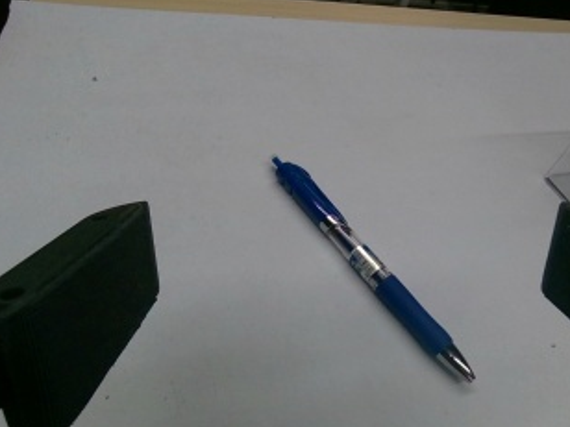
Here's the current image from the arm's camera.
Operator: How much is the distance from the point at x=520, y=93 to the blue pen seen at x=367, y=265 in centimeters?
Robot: 26.2
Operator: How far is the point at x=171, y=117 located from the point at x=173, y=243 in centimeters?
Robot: 9.5
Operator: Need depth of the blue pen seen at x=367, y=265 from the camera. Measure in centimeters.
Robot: 18.8
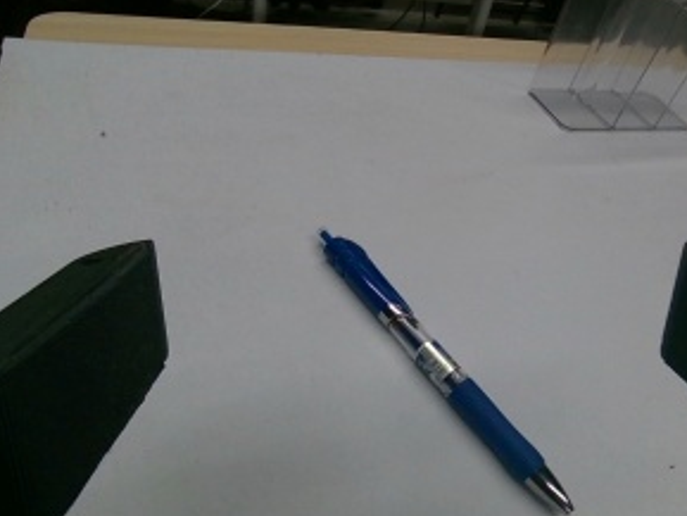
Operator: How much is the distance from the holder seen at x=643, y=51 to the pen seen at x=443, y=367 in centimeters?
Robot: 30.2
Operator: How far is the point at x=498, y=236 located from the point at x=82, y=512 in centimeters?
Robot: 21.1
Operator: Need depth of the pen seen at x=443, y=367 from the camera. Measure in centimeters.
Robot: 19.6
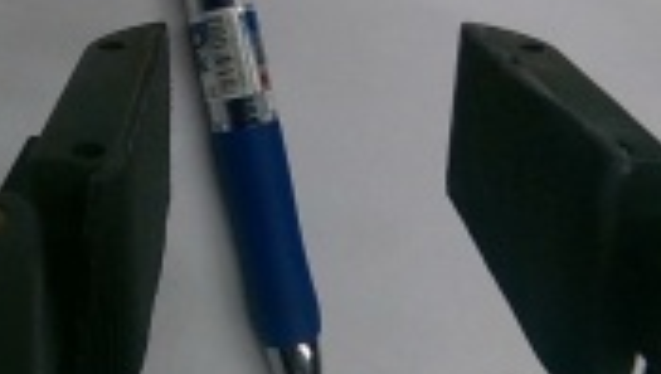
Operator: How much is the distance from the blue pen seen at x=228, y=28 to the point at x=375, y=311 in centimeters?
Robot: 6.6
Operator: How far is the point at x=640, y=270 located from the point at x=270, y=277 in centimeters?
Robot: 7.6
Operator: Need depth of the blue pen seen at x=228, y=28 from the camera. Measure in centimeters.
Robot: 14.0
